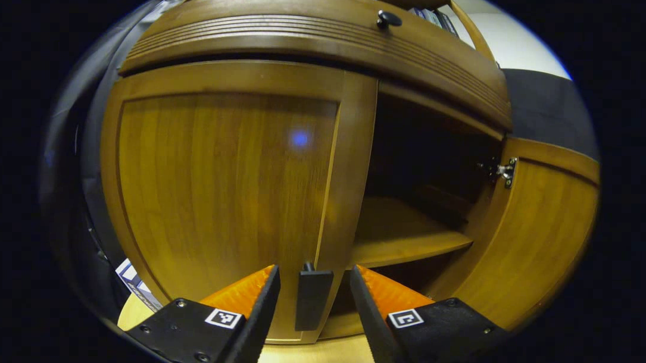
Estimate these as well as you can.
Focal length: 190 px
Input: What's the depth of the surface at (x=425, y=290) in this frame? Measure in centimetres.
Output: 30.6 centimetres.
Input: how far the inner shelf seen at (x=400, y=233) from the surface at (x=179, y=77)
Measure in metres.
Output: 0.328 metres.
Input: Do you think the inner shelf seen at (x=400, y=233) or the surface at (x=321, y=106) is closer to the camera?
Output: The surface at (x=321, y=106).
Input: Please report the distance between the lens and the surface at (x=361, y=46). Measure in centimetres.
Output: 10.4 centimetres.
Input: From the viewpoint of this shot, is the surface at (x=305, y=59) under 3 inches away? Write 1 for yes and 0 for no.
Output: 0
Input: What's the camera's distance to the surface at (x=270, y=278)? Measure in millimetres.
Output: 113 millimetres.
